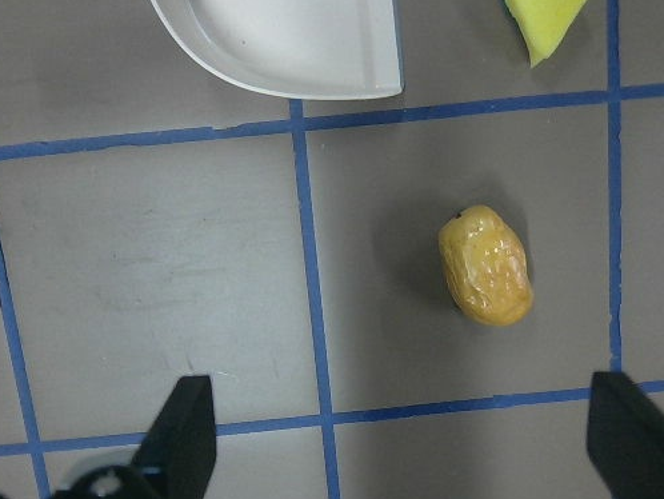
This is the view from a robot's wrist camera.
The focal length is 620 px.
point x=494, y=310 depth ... 0.43 meters
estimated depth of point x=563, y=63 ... 0.47 meters
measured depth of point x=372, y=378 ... 0.49 meters
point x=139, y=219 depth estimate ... 0.48 meters
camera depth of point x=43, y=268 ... 0.49 meters
